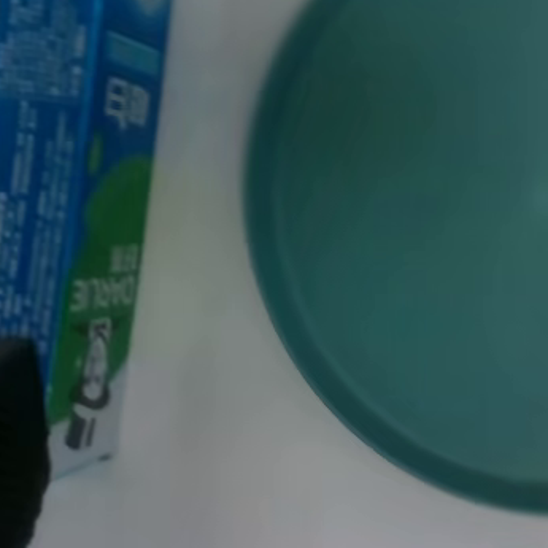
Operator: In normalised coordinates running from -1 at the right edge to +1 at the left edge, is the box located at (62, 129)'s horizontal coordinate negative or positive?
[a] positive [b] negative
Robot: a
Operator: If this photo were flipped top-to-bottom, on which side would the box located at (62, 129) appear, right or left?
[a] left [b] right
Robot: a
